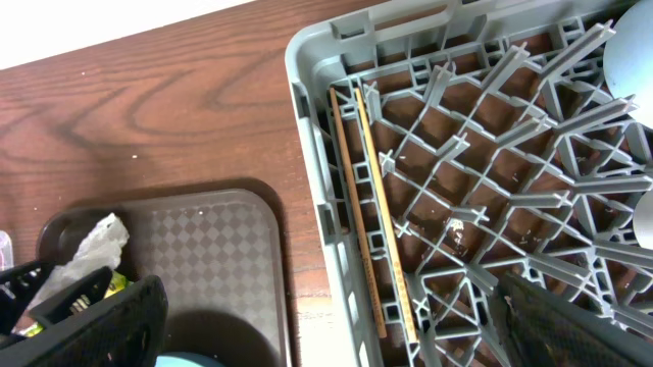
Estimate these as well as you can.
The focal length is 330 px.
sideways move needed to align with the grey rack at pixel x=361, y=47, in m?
Maybe 0.031 metres right.
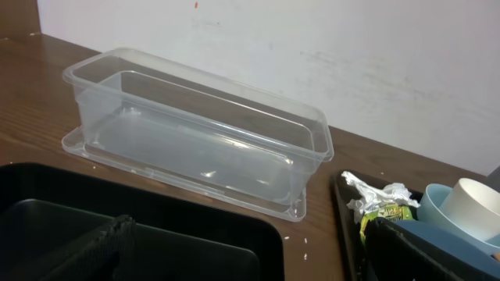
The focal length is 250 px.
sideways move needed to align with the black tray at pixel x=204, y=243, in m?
Maybe 0.049 metres left.
